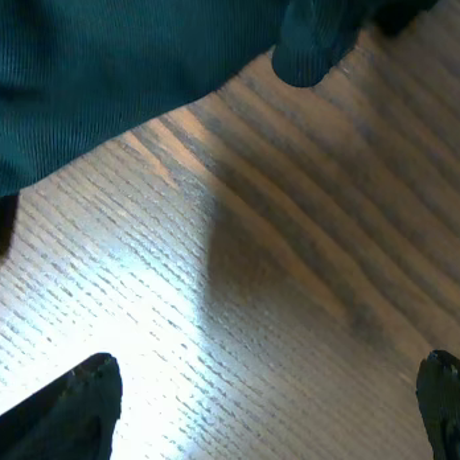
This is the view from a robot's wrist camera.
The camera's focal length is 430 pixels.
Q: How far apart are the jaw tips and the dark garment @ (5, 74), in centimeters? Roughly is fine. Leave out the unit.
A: 11
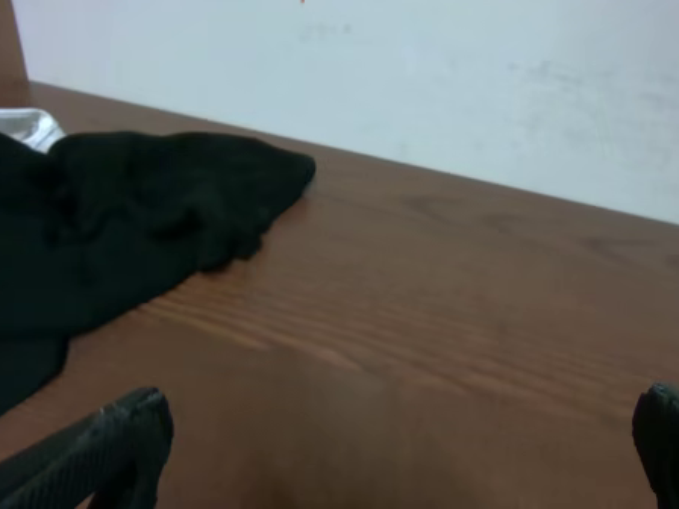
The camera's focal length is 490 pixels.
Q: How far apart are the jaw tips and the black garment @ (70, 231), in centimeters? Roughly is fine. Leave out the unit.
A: 34
